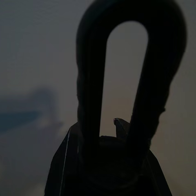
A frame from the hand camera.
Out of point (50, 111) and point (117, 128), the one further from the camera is point (50, 111).
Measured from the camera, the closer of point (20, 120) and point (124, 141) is point (124, 141).
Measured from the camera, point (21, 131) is 19.9 cm away.
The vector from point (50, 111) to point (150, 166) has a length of 14.1 cm.
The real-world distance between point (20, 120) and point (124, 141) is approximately 15.1 cm.
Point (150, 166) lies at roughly 7.3 cm from the camera.
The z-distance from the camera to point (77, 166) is 6.8 cm.
